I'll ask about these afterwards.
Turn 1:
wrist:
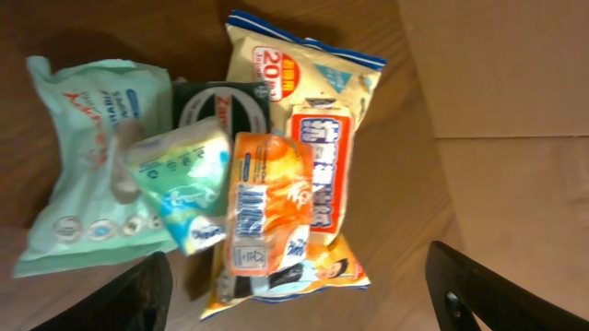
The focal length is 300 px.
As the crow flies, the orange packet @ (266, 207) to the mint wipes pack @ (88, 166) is 9.9cm.
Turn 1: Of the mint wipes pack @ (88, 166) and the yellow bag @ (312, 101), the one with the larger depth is the yellow bag.
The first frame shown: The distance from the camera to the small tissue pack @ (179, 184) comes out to 15.5cm.
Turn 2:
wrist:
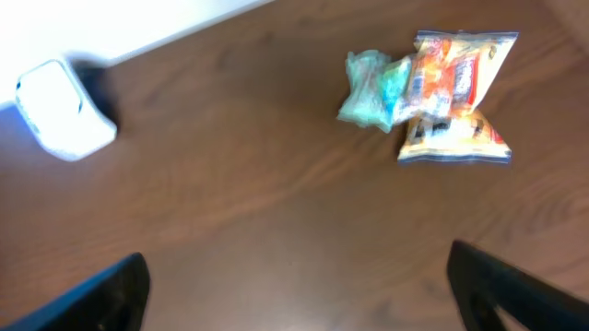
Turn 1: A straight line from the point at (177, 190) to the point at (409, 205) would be 31.3cm long.
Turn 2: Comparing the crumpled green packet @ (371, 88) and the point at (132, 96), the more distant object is the point at (132, 96).
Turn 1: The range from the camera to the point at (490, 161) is 40.5cm.
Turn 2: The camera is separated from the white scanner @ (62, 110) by 43.9cm.
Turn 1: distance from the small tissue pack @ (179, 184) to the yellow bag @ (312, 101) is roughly 10.8cm
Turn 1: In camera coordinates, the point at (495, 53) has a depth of 34.4cm.
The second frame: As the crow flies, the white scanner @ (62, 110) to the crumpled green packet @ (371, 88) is 46.4cm.
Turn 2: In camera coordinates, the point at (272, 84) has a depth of 50.3cm.
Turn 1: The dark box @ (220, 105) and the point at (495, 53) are 33.9cm apart.
